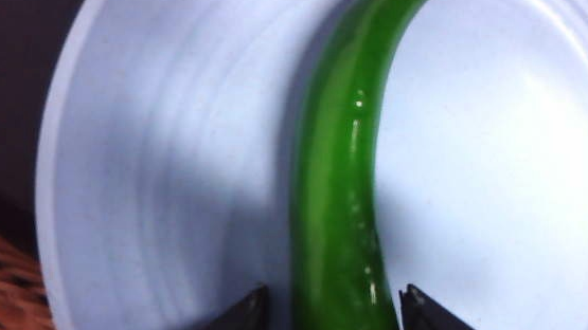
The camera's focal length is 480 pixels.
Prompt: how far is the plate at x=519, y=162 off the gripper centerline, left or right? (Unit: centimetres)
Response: Right: 6.3 centimetres

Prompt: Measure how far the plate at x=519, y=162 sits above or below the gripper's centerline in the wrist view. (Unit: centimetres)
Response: Up: 2.7 centimetres

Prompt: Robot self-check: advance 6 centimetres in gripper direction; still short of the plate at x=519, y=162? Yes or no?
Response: No

